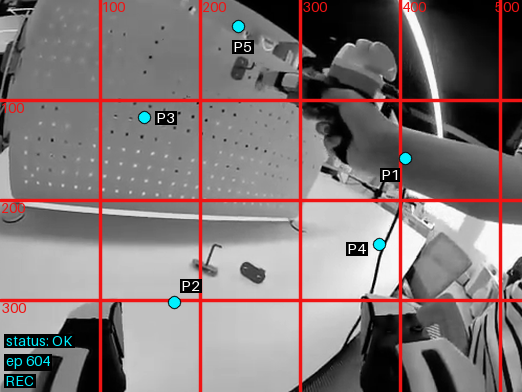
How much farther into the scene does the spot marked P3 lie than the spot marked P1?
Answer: Approximately 12.2 cm.
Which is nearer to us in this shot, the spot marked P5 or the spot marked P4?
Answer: The spot marked P4.
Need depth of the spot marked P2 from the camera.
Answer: Approximately 24.9 cm.
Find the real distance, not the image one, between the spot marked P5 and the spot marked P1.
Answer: Approximately 314.4 cm.
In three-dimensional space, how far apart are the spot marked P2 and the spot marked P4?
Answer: Approximately 82.8 cm.
